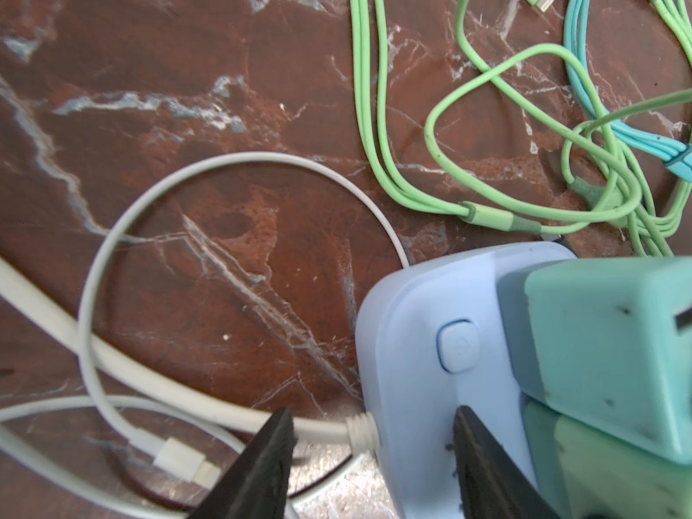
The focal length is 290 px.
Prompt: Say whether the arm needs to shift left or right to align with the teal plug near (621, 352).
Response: right

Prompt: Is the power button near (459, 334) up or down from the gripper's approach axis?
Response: up

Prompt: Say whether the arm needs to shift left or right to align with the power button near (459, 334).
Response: right

